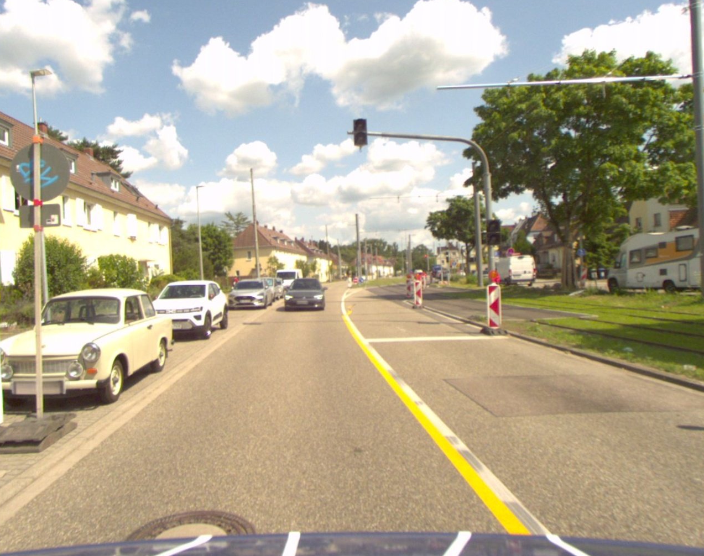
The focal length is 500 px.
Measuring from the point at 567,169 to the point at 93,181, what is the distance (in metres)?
25.3

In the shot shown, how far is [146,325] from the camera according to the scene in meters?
7.98

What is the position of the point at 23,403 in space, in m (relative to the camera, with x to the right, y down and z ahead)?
(-3.69, 1.41, 5.20)

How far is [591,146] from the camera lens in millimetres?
26519

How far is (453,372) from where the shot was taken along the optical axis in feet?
28.5

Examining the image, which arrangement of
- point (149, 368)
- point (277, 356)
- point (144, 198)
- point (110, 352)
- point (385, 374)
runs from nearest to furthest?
point (110, 352), point (149, 368), point (385, 374), point (277, 356), point (144, 198)

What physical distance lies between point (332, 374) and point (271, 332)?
21.3ft

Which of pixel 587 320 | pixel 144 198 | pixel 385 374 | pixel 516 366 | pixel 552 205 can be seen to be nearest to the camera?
pixel 385 374

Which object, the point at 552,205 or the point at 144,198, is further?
the point at 144,198

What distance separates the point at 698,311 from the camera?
683 inches

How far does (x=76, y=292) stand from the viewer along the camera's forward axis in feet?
60.2

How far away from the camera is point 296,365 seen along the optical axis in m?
9.36

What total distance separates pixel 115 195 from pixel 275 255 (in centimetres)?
4698

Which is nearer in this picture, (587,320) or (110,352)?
(110,352)

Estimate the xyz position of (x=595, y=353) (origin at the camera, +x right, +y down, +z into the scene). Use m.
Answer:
(4.56, 1.45, 10.30)

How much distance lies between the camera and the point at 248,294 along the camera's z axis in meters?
23.2

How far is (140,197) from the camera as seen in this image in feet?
114

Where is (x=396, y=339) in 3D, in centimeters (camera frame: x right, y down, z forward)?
(101, 159, 1324)

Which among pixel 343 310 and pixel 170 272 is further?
pixel 170 272

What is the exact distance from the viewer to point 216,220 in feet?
251

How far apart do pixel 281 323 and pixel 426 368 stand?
9.00 meters

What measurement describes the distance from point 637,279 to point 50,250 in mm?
25267

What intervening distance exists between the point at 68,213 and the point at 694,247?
2673 cm
